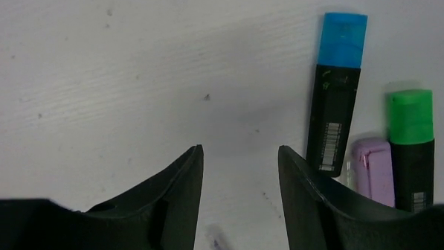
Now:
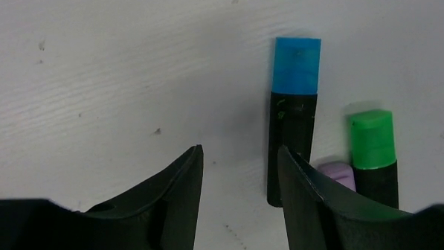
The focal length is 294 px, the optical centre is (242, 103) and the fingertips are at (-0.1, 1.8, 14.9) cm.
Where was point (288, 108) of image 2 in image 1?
[333, 79]
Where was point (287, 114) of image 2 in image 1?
[331, 85]
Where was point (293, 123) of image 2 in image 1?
[336, 94]
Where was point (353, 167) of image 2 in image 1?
[390, 143]
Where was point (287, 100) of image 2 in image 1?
[332, 71]
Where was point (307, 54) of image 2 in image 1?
[353, 29]
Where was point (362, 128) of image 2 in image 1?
[401, 103]
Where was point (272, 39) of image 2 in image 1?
[321, 16]
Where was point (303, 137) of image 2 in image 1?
[345, 108]
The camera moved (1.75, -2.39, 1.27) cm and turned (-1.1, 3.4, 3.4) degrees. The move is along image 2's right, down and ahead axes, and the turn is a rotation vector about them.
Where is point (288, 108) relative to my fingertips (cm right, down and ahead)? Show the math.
In image 1: (333, 79)
Lens distortion: small
Corrected for the turn = (333, 79) rotated by (1.1, -3.4, -3.4) degrees = (313, 69)
Disparity in y = 69 - 108 = -39 px
Pixels from centre = 69 - 103 = -34 px
Depth = (focal length * move down - pixels from centre * move ahead) / disparity = (294 * (-2.39) - (-34) * 1.27) / (-39) = (-702.66 - (-43.18)) / (-39) = -659.48 / (-39) = 16.9 cm
Right of the camera = (x - centre x) * depth / focal length = (288 - 242) * 16.9 / 294 = 2.6 cm
Down from the camera = (y - centre y) * depth / focal length = (108 - 103) * 16.9 / 294 = 0.3 cm
From the fingertips = (right, down, depth) - fingertips = (2.6, 0.3, 16.9) - (-0.1, 1.8, 14.9) = (2.7, -1.5, 2.0) cm
Is that point where the fingertips would close? no
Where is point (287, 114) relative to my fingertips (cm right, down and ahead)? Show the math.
In image 1: (331, 85)
Lens distortion: small
Corrected for the turn = (331, 85) rotated by (1.1, -3.4, -3.4) degrees = (311, 75)
Disparity in y = 75 - 114 = -39 px
Pixels from centre = 75 - 103 = -28 px
Depth = (focal length * move down - pixels from centre * move ahead) / disparity = (294 * (-2.39) - (-28) * 1.27) / (-39) = (-702.66 - (-35.56)) / (-39) = -667.1 / (-39) = 17.1 cm
Right of the camera = (x - centre x) * depth / focal length = (287 - 242) * 17.1 / 294 = 2.6 cm
Down from the camera = (y - centre y) * depth / focal length = (114 - 103) * 17.1 / 294 = 0.6 cm
From the fingertips = (right, down, depth) - fingertips = (2.6, 0.6, 17.1) - (-0.1, 1.8, 14.9) = (2.7, -1.2, 2.2) cm
Is that point where the fingertips would close? no
